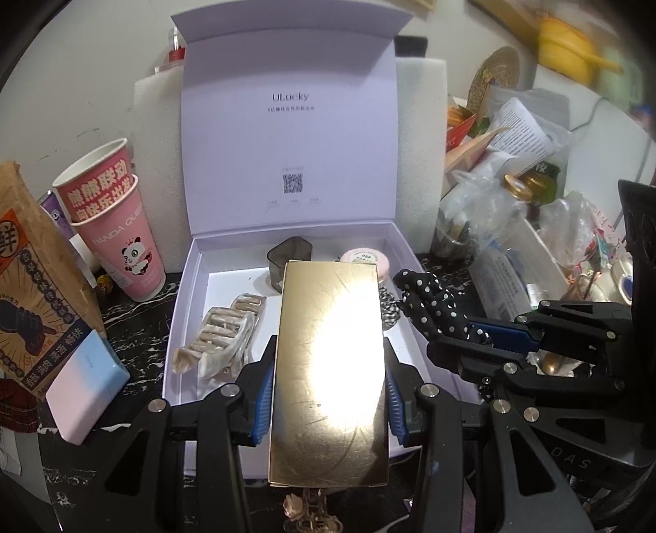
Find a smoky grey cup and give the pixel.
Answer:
(288, 255)

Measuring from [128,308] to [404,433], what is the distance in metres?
0.319

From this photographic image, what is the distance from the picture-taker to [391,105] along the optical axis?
0.213 m

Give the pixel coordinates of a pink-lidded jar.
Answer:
(367, 260)

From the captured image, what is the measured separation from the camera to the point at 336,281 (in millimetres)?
114

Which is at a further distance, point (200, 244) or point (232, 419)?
point (200, 244)

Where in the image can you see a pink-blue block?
(86, 388)

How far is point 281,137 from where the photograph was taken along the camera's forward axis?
21.3 centimetres

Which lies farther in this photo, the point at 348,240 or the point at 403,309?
the point at 348,240

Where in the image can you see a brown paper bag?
(29, 279)

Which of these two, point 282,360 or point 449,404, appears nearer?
point 449,404

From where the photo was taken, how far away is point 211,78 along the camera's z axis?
170mm

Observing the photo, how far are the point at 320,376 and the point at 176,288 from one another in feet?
0.815

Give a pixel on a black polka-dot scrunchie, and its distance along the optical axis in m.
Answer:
[435, 299], 0.126 m

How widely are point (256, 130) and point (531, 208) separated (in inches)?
15.96

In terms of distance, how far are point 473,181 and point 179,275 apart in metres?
0.357

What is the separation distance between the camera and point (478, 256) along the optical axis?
28.5 cm

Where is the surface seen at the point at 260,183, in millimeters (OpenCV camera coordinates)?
(-65, -92, 229)

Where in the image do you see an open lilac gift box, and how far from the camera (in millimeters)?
(187,287), 207 millimeters

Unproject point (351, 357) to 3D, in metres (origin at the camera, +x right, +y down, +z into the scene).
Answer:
(0.010, 0.032, 0.097)

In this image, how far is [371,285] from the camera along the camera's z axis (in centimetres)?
11.4

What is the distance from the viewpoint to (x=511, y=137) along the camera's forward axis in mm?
281

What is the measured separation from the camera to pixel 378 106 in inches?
8.36
